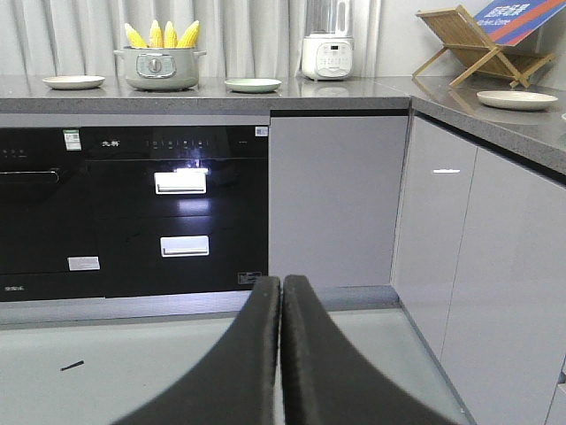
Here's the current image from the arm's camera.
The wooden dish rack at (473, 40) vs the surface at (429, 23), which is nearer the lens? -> wooden dish rack at (473, 40)
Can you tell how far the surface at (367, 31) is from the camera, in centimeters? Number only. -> 195.1
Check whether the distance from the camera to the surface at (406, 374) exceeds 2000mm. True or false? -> False
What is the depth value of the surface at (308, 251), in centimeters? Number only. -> 157.3
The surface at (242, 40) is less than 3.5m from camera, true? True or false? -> True
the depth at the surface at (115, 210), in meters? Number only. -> 1.491
